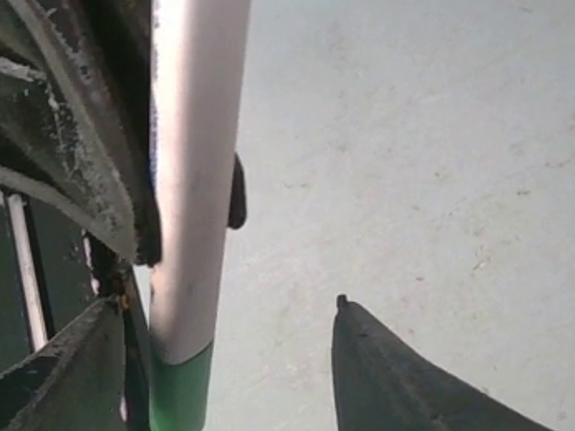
Looking through the camera, point x=461, y=236 is about 350mm away.
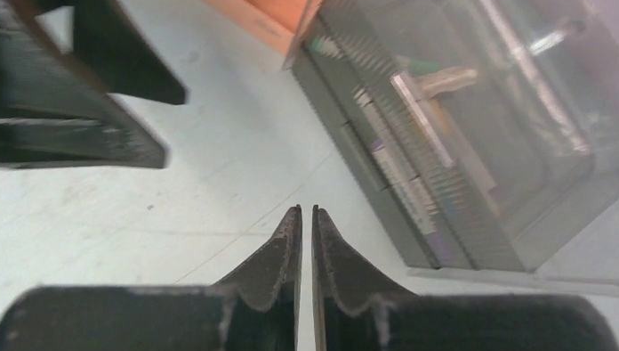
Looking through the camera, point x=108, y=62 is about 258mm away.
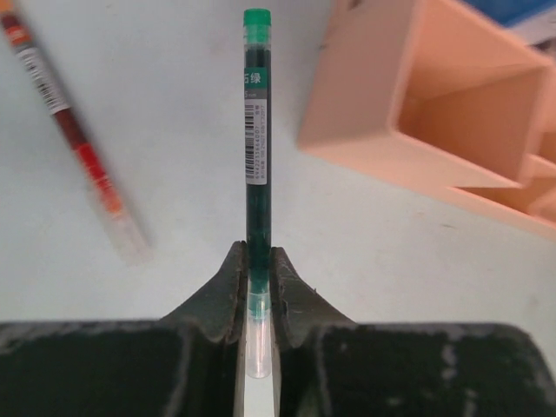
Looking through the camera, point x=235, y=176 is about 216mm away.
